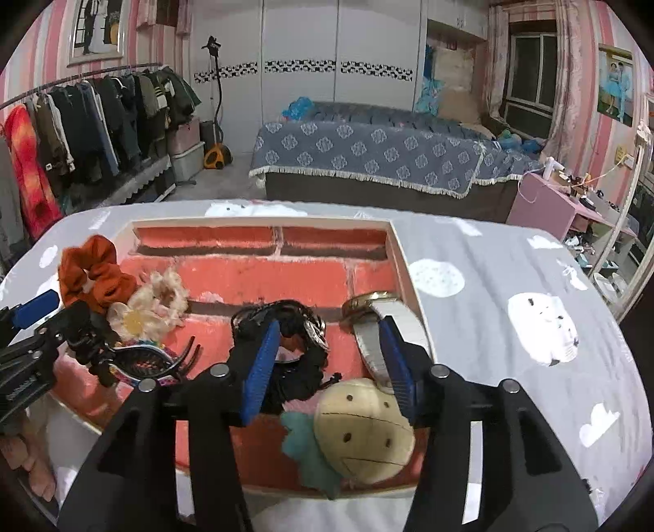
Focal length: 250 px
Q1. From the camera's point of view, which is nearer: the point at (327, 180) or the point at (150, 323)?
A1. The point at (150, 323).

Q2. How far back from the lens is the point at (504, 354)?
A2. ~0.162 metres.

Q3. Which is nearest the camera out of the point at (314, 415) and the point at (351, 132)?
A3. The point at (314, 415).

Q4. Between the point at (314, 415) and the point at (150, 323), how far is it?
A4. ~0.143 metres.

